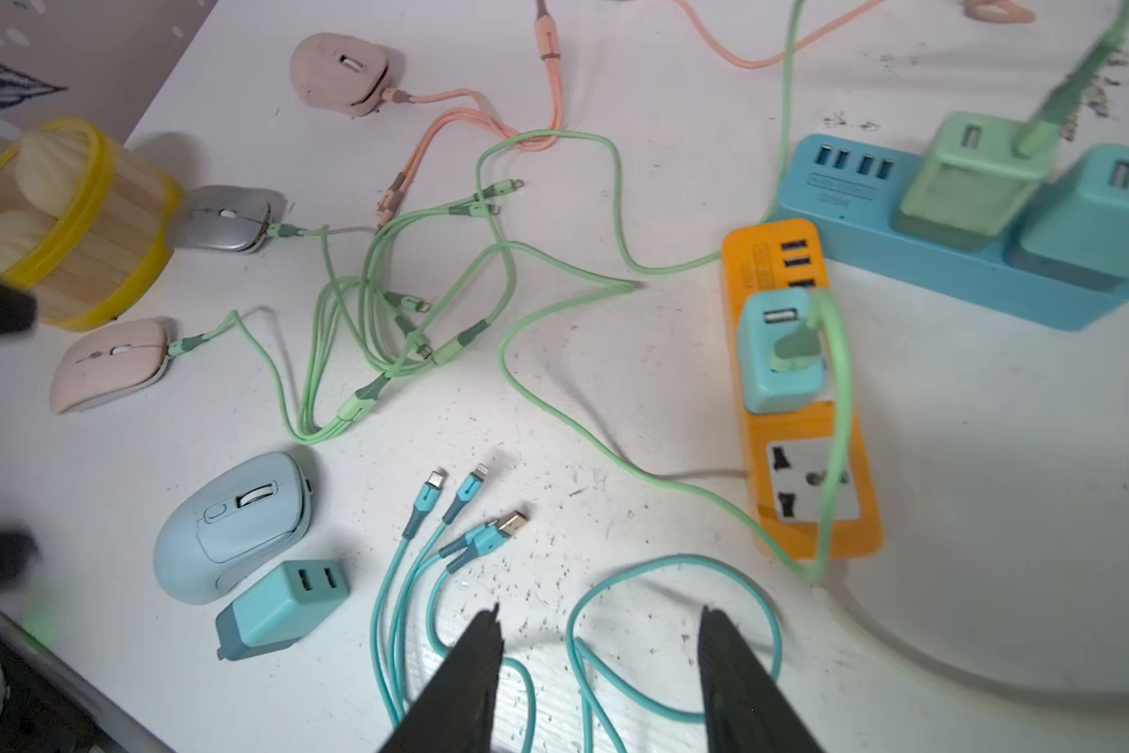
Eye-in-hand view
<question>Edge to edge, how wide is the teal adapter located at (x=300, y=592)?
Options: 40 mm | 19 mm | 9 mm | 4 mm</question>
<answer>40 mm</answer>
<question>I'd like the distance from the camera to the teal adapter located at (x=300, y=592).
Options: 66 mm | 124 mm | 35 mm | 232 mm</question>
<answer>232 mm</answer>
